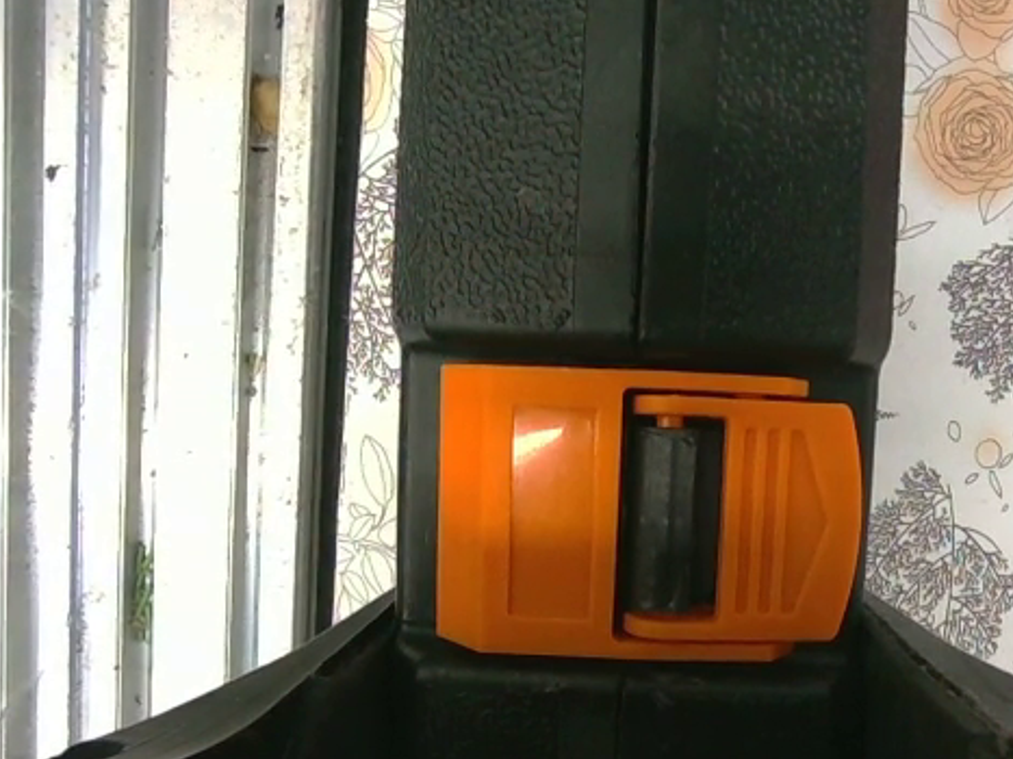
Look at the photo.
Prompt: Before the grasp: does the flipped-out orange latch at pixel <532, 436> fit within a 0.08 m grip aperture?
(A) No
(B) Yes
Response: B

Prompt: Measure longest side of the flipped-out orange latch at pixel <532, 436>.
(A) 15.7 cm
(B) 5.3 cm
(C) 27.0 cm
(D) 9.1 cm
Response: B

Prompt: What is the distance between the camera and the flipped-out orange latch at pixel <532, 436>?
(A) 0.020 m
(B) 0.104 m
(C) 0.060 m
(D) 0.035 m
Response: B

